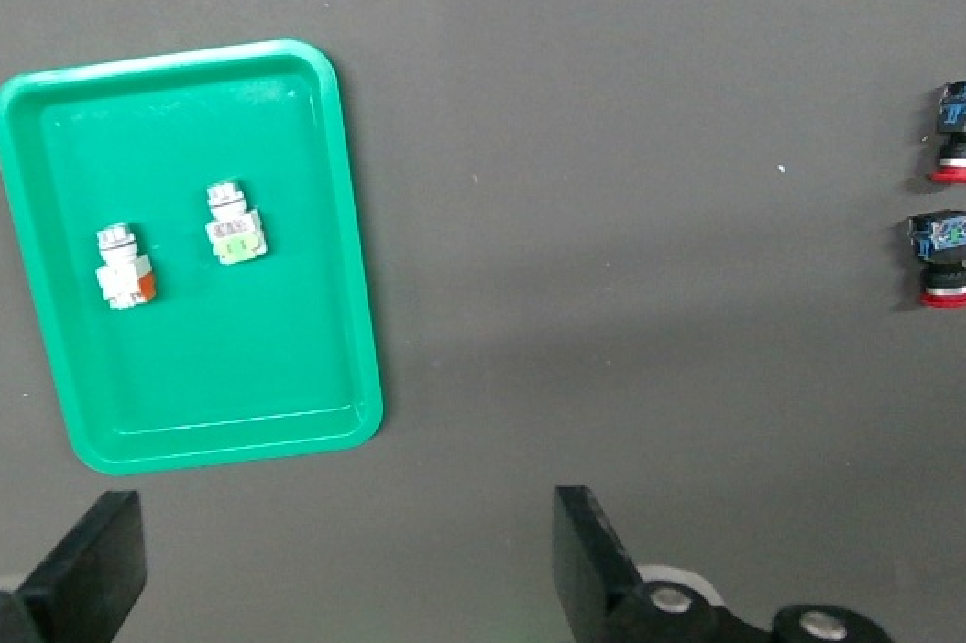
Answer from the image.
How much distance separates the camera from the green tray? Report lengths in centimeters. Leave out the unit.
60.6
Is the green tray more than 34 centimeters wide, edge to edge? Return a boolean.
False
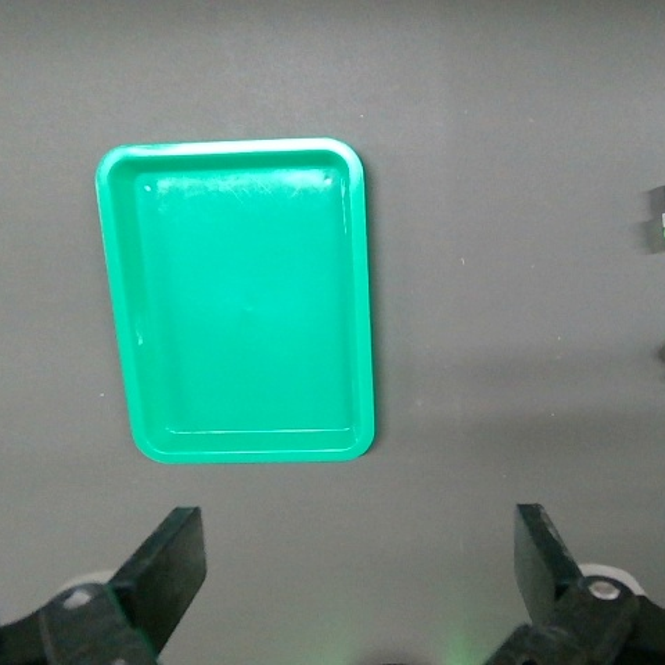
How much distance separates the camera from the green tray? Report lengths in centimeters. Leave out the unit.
55.7
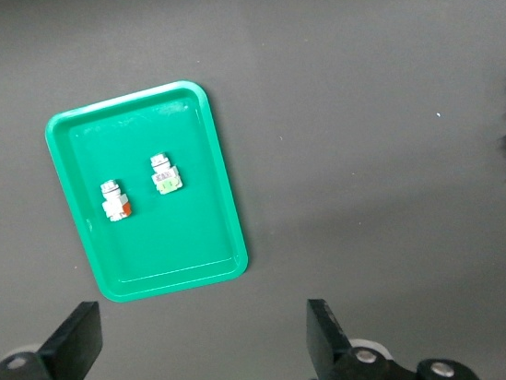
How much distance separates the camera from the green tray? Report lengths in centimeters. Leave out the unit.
62.0
